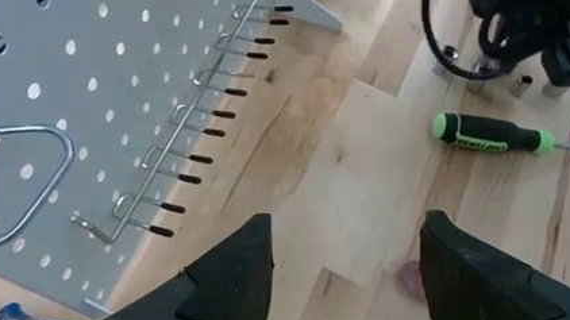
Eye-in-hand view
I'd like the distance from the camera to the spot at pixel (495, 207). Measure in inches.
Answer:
14.5 inches.
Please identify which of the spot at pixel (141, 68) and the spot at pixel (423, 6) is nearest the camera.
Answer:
The spot at pixel (141, 68).
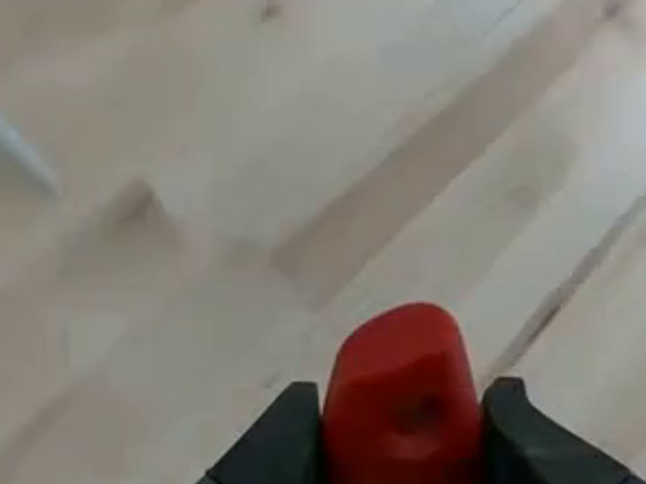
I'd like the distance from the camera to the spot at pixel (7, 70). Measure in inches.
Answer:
10.5 inches.
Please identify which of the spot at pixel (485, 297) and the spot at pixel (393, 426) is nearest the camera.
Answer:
The spot at pixel (393, 426).
